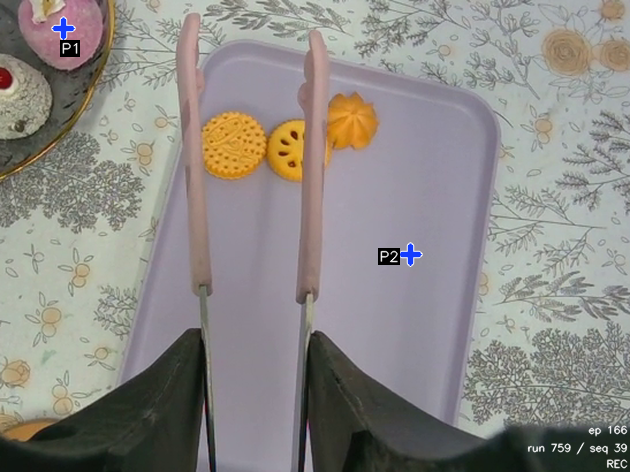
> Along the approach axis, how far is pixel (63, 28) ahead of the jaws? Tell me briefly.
25.1 cm or so.
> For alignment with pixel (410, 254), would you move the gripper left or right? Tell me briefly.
Right.
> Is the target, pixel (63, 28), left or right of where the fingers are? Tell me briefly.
Left!
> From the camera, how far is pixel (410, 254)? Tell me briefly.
Depth: 35.0 cm.
